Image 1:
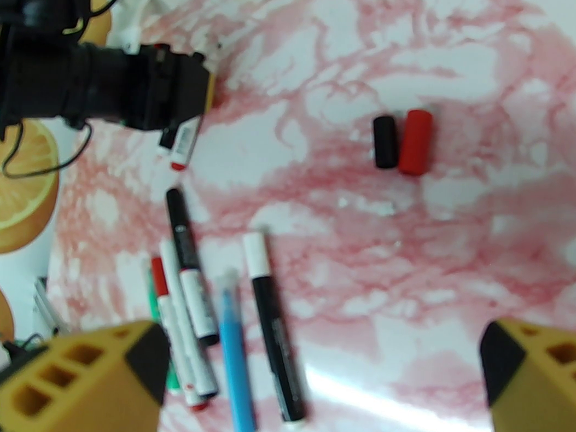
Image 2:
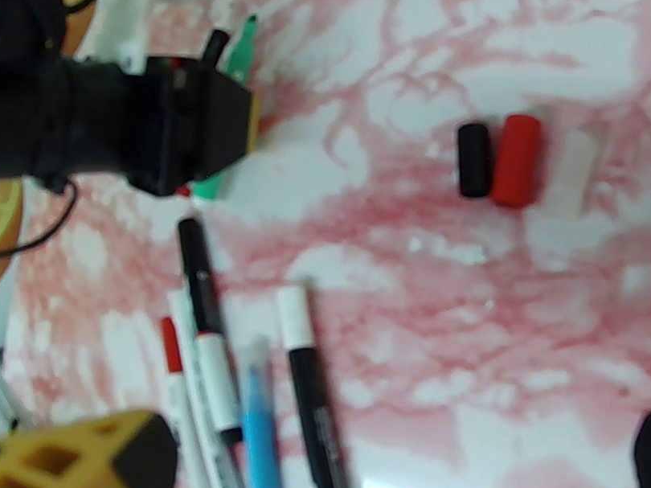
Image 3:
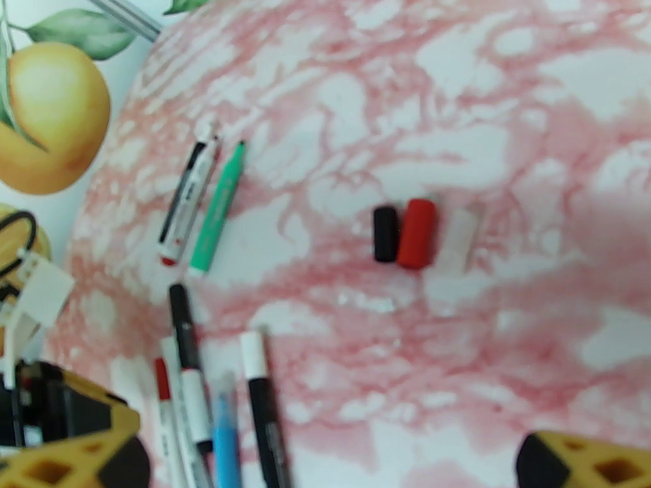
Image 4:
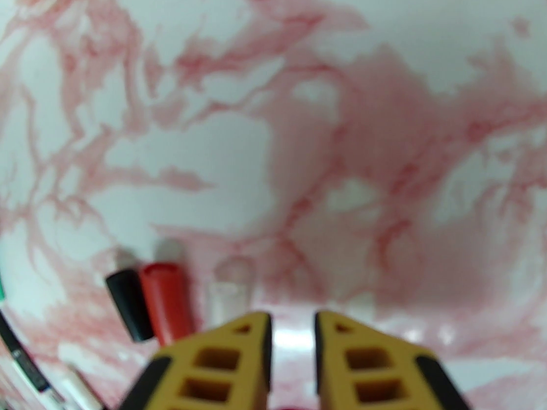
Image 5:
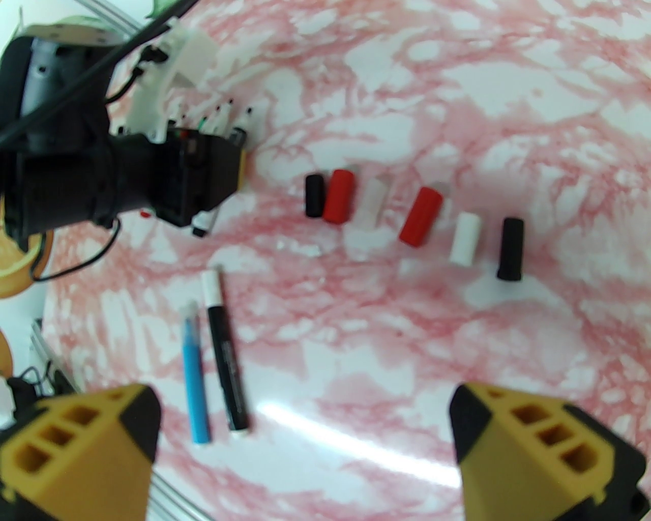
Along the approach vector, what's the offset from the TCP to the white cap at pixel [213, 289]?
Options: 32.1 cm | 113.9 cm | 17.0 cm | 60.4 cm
17.0 cm
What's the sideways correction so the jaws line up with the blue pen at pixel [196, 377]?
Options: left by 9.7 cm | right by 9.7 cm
left by 9.7 cm
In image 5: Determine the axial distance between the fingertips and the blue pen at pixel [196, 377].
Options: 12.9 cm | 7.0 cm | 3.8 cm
12.9 cm
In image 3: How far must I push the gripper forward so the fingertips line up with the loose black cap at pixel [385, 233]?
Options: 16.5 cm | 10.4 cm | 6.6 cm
16.5 cm
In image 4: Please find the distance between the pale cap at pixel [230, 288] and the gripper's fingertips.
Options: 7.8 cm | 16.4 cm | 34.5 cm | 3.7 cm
3.7 cm
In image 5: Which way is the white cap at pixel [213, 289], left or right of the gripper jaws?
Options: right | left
left
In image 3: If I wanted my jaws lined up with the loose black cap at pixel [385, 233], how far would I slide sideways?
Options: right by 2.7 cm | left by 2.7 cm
right by 2.7 cm
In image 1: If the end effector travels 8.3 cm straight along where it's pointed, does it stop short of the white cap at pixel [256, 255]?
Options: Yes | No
Yes
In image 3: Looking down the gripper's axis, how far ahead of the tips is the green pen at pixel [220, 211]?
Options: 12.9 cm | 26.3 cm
26.3 cm
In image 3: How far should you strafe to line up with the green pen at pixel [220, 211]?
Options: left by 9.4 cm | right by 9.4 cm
left by 9.4 cm
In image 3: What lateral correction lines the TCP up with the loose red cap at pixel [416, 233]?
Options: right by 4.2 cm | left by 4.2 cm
right by 4.2 cm
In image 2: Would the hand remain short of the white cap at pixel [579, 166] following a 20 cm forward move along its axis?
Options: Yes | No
No
